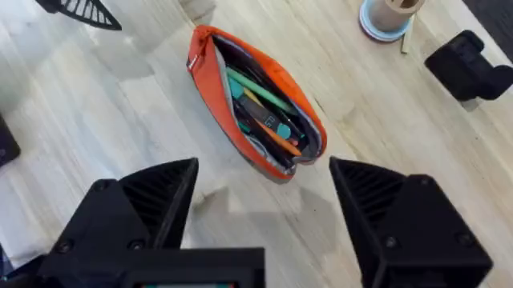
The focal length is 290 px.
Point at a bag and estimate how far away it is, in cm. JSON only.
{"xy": [269, 122], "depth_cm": 38.6}
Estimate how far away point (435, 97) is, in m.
0.454
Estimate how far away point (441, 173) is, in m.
0.432
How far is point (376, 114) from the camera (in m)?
0.440
